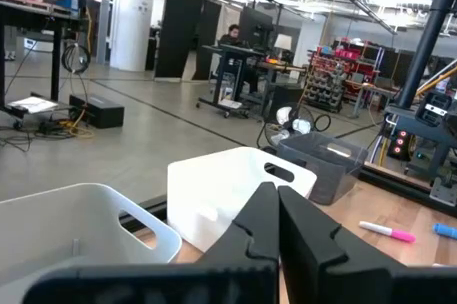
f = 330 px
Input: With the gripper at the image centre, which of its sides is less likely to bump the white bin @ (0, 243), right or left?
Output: right
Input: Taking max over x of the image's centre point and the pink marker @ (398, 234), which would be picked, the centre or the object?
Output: the object
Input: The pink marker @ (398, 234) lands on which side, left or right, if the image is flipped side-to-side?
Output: left
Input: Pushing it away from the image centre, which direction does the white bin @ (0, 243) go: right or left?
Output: left
